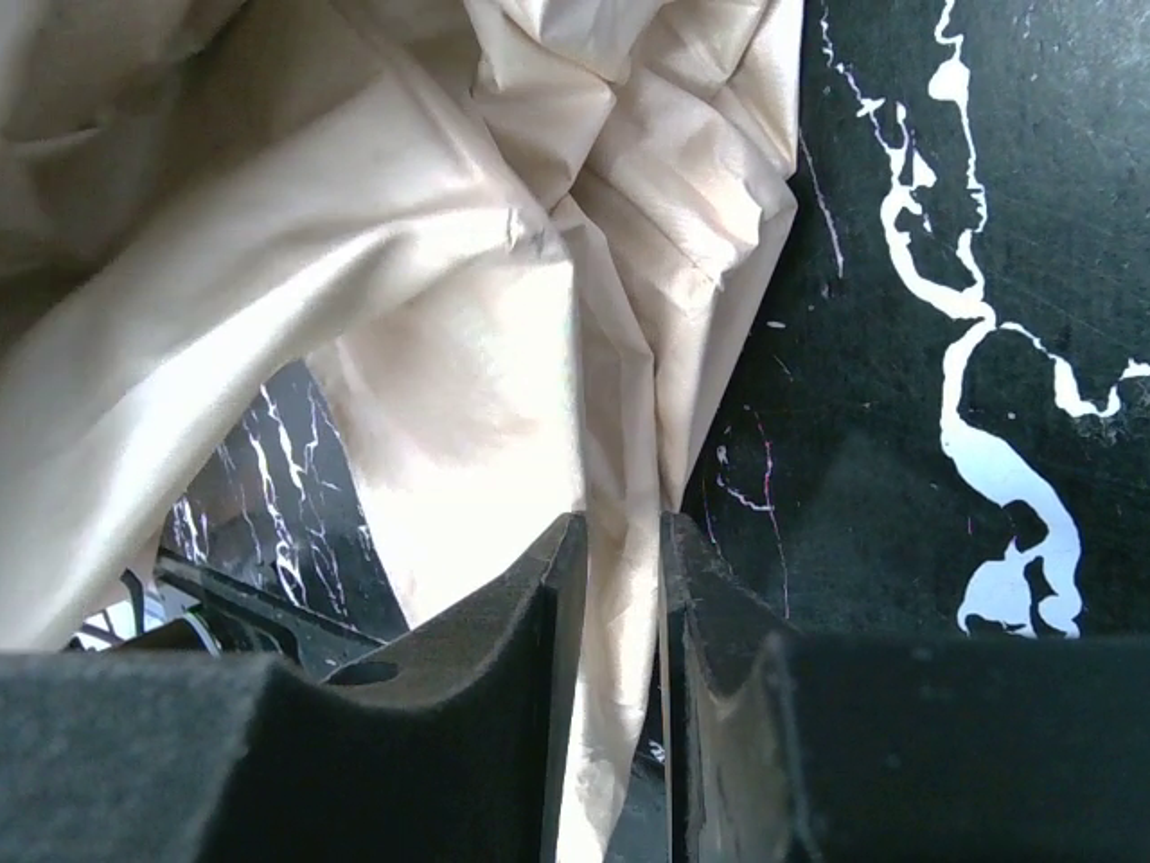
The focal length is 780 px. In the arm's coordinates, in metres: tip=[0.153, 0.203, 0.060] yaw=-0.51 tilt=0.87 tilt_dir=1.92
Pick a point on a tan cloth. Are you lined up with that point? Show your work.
Tan cloth: pixel (442, 196)
Going straight down, the gripper lands at: (760, 460)
Error right in the picture ≈ -0.018 m
Error up in the picture ≈ 0.061 m
Picture right, in the arm's axes = (cos(yaw), sin(yaw)) = (cos(-0.51), sin(-0.51)) = (0.873, -0.488)
Picture up, in the arm's axes = (-sin(yaw), cos(yaw)) = (0.488, 0.873)
Move = error right × picture right + error up × picture up = -0.018 × (0.873, -0.488) + 0.061 × (0.488, 0.873) = (0.014, 0.062) m
Target = tip + move = (0.153, 0.203) + (0.014, 0.062) = (0.167, 0.265) m
Distance to move = √(0.014² + 0.062²) = 0.064 m
Lined up (within 0.02 m)? 0.064 ≥ 0.02, so no
